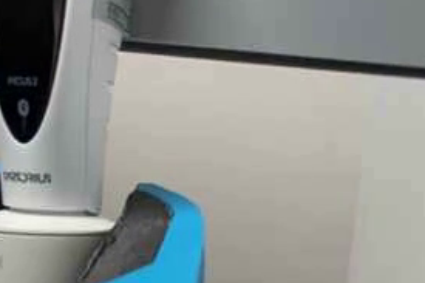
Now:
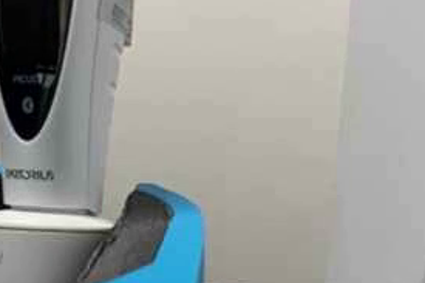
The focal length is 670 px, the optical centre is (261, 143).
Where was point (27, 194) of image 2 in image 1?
moved
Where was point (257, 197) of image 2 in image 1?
[277, 229]
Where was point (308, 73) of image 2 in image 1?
[335, 100]
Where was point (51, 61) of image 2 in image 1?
moved
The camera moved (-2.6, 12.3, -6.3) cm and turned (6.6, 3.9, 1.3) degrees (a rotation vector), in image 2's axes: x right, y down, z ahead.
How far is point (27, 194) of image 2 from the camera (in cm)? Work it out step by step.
Same point in image 1: it moved, so can't triangulate
Estimated depth ≈ 12.0 cm
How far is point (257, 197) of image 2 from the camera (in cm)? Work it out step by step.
Same point in image 1: (277, 229)
Lens distortion: small
With the camera's turn undone = (277, 229) rotated by (-6.6, -3.9, -1.3) degrees = (234, 309)
Disparity in y = 309 - 197 = 112 px
Pixels from centre = 309 - 143 = 166 px
Depth = (focal length · move down - pixels from centre · move ahead) / disparity = (670 · 12.3 - 166 · (-6.3)) / 112 = (8241 - (-1045.8)) / 112 = 9286.8 / 112 = 82.9 cm
